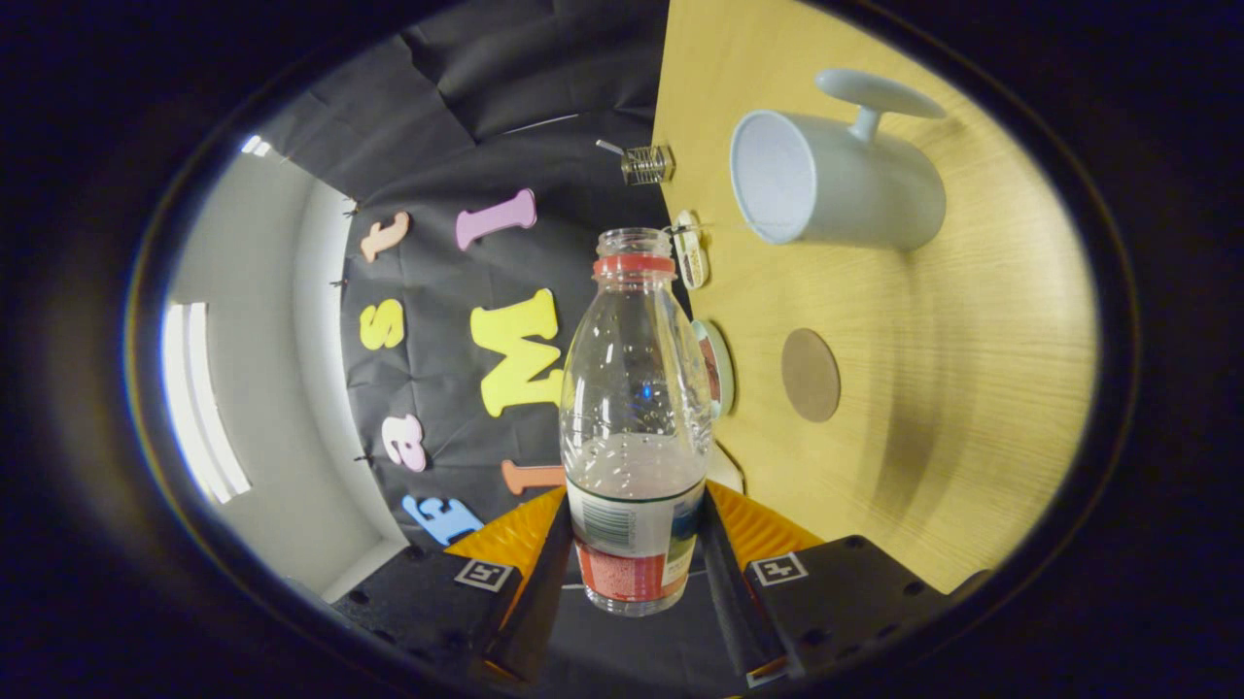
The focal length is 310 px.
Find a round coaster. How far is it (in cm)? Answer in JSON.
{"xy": [810, 367], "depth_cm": 24.0}
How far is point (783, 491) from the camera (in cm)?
31.2
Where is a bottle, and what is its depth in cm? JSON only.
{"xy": [637, 411], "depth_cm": 9.9}
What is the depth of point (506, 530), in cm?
9.1
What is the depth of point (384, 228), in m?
0.723
